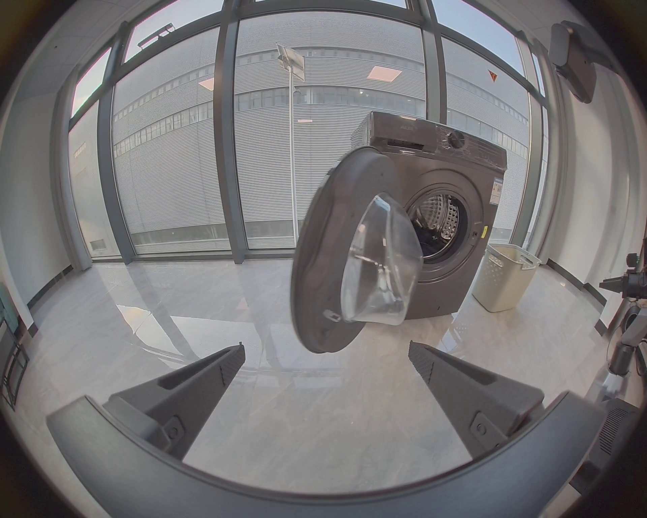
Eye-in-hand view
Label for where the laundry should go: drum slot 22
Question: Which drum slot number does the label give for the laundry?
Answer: Slot 22

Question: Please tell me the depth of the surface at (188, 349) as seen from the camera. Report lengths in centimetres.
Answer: 60.6 centimetres.

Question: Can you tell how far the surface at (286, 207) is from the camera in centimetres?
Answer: 127.2 centimetres.

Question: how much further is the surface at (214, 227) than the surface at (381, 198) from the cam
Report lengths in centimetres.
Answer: 99.9 centimetres.

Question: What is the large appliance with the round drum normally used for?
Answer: It is used for washing clothes and other laundry.

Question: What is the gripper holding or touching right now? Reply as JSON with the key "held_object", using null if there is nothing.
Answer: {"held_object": null}

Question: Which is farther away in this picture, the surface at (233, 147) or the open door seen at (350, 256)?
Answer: The surface at (233, 147).

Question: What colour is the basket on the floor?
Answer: Off-white

